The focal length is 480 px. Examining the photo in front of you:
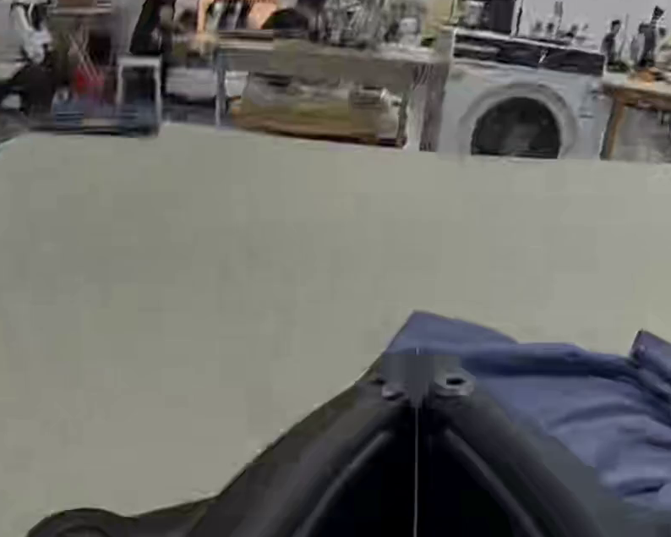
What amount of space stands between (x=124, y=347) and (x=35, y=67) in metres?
3.56

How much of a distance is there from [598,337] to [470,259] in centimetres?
22.2

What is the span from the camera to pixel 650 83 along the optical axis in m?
1.68

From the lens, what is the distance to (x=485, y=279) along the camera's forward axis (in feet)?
2.06

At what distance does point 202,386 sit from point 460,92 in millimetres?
1413

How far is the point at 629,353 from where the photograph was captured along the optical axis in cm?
47.5

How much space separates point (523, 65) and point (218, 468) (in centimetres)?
155.6

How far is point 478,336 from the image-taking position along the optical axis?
0.52m

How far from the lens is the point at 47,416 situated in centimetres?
37.5

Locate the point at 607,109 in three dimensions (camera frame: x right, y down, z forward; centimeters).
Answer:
(108.2, -59.4, 162.7)

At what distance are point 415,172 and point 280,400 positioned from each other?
0.68 metres

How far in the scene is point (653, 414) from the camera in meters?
0.40

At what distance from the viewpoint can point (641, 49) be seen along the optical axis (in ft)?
17.58

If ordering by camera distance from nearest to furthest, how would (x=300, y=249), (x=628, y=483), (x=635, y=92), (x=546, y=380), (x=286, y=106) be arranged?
(x=628, y=483) → (x=546, y=380) → (x=300, y=249) → (x=635, y=92) → (x=286, y=106)

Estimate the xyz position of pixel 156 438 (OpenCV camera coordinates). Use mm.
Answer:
(-149, 147, 381)

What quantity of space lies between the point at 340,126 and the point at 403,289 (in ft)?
4.49

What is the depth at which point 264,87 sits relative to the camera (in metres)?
2.13

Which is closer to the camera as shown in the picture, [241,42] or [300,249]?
[300,249]

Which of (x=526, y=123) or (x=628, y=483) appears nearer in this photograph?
(x=628, y=483)

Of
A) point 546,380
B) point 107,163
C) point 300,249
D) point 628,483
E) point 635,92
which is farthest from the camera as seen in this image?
point 635,92

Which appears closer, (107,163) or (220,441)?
(220,441)

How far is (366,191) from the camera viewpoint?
2.873ft

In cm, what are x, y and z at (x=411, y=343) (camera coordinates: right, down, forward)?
(7.7, 8.0, 49.7)
